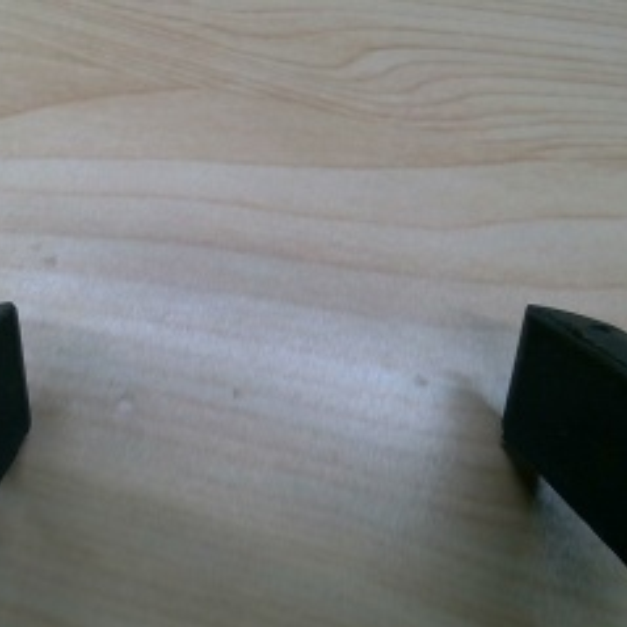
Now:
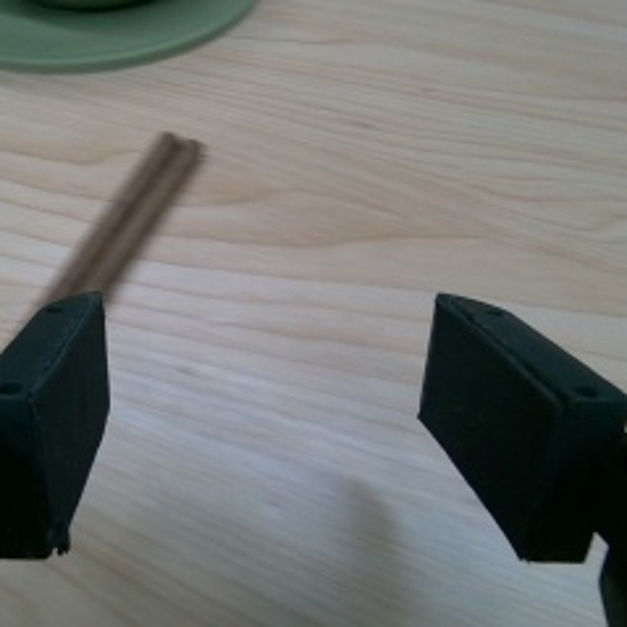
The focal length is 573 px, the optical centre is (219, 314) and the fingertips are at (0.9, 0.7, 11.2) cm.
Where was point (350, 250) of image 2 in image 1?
[39, 118]
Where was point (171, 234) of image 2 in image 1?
out of view
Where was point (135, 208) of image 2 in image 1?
out of view
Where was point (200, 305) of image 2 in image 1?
out of view
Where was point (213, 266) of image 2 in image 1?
out of view
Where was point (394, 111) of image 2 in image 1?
out of view
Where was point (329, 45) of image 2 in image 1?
out of view
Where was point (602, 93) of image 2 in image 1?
out of view
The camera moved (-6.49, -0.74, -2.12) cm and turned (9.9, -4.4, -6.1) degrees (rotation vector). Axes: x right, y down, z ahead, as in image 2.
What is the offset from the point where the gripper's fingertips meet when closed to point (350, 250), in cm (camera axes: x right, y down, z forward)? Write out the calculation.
Same point in image 1: (39, 118)
Lens distortion: small
Corrected for the turn = (39, 118) rotated by (-9.9, 4.4, 6.1) degrees = (108, 212)
Disparity in x = 108 − 350 = -242 px
Pixels from centre = 108 − 219 = -111 px
Depth = (focal length × move right − pixels from centre × move ahead) / disparity = (573 × (-6.49) − (-111) × (-2.12)) / (-242) = (-3718.77 − 235.32) / (-242) = -3954.09 / (-242) = 16.3 cm
Right of the camera = (x − centre x) × depth / focal length = (350 − 219) × 16.3 / 573 = 3.7 cm
Down from the camera = (y − centre y) × depth / focal length = (250 − 314) × 16.3 / 573 = -1.8 cm
Offset = (right, down, depth) − fingertips = (3.7, -1.8, 16.3) − (0.9, 0.7, 11.2) = (2.8, -2.5, 5.1) cm
Between the fingers? no
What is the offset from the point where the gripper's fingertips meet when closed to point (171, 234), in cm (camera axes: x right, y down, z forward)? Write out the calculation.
Same point in image 1: out of view, so can't triangulate
Estimated depth ≈ 16.7 cm
Right of the camera = (x − centre x) × depth / focal length = (171 − 219) × 16.7 / 573 = -1.4 cm
Down from the camera = (y − centre y) × depth / focal length = (234 − 314) × 16.7 / 573 = -2.3 cm
Offset = (right, down, depth) − fingertips = (-1.4, -2.3, 16.7) − (0.9, 0.7, 11.2) = (-2.3, -3.0, 5.5) cm
Between the fingers? no
